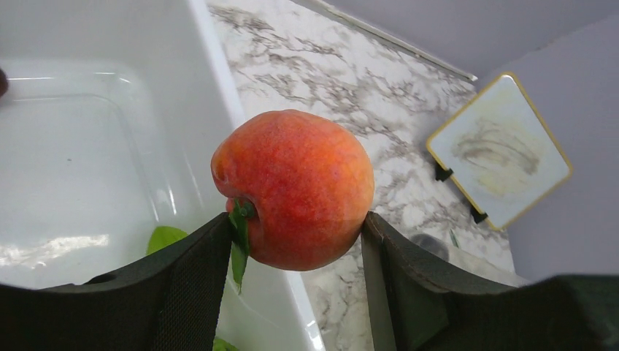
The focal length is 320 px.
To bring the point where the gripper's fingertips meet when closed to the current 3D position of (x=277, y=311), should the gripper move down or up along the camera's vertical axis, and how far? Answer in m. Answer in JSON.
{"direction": "down", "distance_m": 0.093}

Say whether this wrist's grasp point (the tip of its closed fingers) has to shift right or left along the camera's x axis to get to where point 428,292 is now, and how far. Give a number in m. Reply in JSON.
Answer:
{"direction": "right", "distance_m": 0.031}

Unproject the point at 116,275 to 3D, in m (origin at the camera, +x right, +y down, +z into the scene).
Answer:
(-0.047, 0.023, 0.075)

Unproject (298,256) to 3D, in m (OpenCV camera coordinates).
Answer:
(-0.006, 0.030, 0.124)

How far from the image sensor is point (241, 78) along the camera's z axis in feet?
1.453

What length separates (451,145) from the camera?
64.0 cm

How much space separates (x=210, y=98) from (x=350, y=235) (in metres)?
0.195

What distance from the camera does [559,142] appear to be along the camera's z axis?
2.541 ft

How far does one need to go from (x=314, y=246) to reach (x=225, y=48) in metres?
0.397

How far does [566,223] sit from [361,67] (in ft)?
2.050

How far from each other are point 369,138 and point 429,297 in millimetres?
526

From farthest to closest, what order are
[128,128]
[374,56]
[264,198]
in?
[374,56], [128,128], [264,198]

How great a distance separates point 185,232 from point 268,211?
0.786 ft

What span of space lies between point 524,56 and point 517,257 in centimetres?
54.1

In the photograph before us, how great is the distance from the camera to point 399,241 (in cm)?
10.3

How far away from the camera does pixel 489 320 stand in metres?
0.049

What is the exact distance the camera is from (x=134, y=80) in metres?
0.349

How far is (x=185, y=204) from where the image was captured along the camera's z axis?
347 millimetres

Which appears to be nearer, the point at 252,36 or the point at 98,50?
the point at 98,50

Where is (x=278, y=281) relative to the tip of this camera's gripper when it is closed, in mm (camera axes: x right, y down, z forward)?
(-20, 65, 108)

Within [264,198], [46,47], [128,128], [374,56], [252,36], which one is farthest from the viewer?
[374,56]

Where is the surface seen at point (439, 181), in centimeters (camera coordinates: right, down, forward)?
(27.2, 0.5, 67.7)

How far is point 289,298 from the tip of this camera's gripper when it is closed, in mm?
129

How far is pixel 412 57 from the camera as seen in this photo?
0.734 meters

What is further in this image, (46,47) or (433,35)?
(433,35)

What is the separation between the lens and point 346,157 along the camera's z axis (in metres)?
0.125

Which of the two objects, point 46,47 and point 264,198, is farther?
point 46,47
